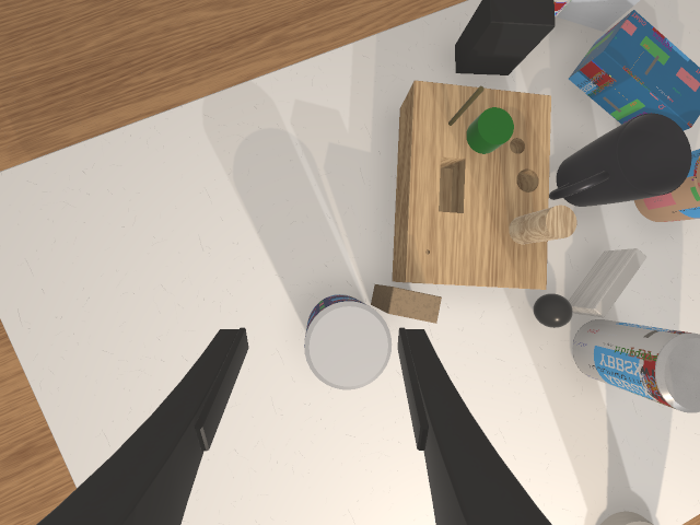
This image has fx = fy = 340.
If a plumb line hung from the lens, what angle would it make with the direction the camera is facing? 6°
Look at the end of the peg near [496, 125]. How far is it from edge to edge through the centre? 3.7 cm
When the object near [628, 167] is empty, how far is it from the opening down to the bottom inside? 8.9 cm
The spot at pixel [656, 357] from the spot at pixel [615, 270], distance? 10.9 cm
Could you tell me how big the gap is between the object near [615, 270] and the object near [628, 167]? 5.5 cm
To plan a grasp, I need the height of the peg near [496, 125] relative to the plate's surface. 2.5 cm
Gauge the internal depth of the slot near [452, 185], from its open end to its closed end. 3.3 cm
